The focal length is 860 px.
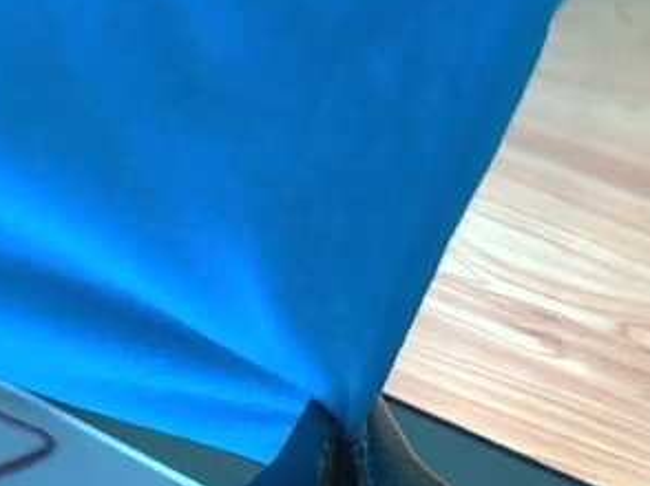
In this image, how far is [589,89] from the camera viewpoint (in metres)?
0.228

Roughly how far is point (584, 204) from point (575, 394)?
75mm

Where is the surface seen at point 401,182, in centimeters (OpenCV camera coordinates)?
(1.5, -1.2, 16.7)

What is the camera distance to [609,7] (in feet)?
0.703

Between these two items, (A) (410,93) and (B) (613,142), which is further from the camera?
(B) (613,142)

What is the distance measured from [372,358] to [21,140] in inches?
3.29

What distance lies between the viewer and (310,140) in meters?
0.170

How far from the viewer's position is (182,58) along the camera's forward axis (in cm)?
17.9

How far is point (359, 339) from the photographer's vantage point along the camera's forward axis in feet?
0.462

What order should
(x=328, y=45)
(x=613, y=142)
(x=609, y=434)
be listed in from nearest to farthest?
(x=328, y=45), (x=613, y=142), (x=609, y=434)

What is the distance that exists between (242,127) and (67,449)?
0.396 m

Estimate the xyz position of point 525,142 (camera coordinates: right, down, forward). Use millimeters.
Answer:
(58, -29, 247)

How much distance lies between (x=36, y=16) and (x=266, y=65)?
0.164 ft

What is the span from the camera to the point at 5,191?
6.54 inches

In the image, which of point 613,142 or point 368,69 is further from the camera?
point 613,142

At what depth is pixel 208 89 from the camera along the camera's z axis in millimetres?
175

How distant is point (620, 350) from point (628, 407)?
0.024 m

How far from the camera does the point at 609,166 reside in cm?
23.6

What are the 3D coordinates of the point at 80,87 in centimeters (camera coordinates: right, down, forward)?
(-4.9, -3.1, 17.6)

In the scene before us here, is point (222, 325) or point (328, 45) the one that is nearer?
point (222, 325)

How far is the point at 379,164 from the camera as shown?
16.8cm

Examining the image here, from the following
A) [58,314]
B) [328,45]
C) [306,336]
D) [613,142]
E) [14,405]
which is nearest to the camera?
[306,336]

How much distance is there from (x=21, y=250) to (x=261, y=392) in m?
0.055
